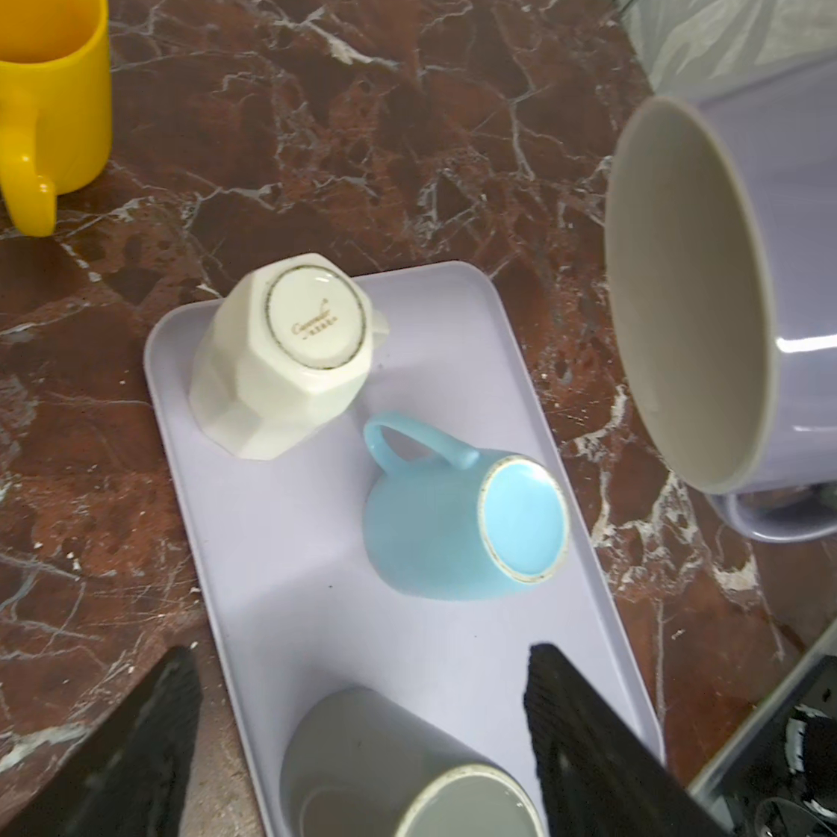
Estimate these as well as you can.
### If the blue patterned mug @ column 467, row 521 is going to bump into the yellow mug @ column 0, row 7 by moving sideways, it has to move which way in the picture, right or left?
left

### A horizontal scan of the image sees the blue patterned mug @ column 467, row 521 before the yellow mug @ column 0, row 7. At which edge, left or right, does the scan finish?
left

